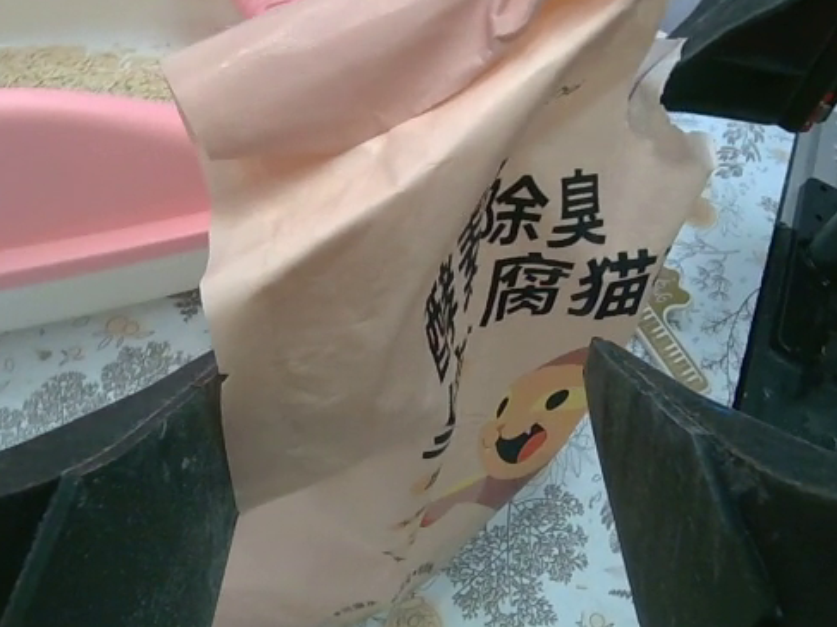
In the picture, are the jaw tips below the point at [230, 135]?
yes
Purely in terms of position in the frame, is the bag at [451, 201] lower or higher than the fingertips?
higher
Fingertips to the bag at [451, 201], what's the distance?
4.0 centimetres
